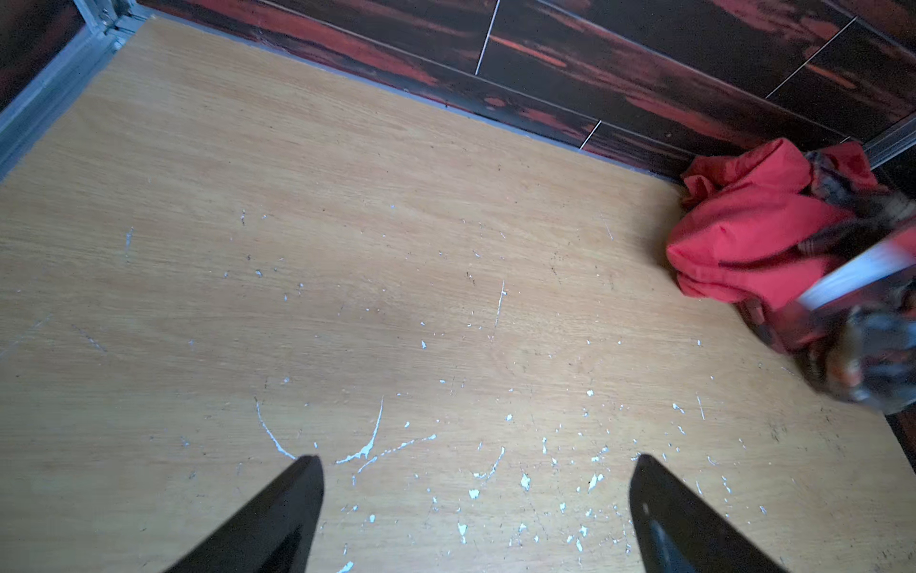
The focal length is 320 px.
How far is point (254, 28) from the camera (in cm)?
41.0
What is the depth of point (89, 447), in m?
0.21
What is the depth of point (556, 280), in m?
0.41
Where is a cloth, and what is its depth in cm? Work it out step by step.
Position in the image: (736, 257)
Endpoints: (745, 300), (781, 138)
Size in pixels = √((781 − 745)² + (300 − 138)²) = 166 px
True size ≈ 22.9 cm
Distance from the camera = focal length × true size ÷ size in pixels = 320 × 22.9 ÷ 166 = 44.1 cm
